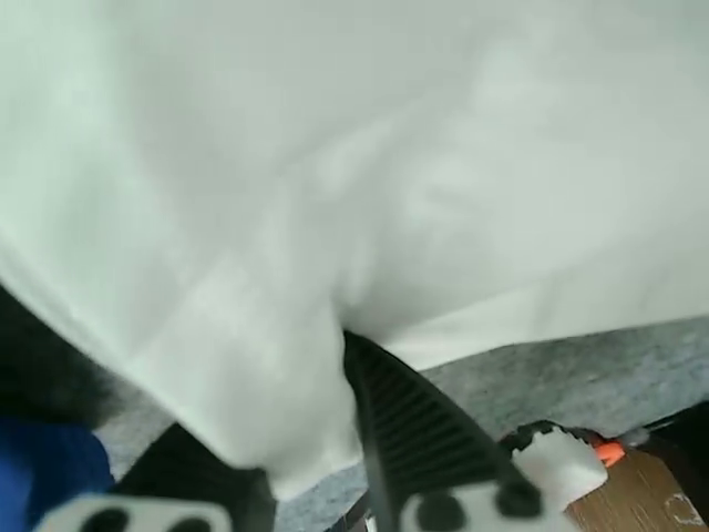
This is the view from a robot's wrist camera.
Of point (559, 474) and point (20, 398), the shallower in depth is point (20, 398).
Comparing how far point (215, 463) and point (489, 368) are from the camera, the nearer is point (215, 463).
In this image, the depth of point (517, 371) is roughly 5.9 inches.
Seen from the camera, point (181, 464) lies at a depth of 4.6 inches.
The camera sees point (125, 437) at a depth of 4.4 inches.
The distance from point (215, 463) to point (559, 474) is 5.5 inches.
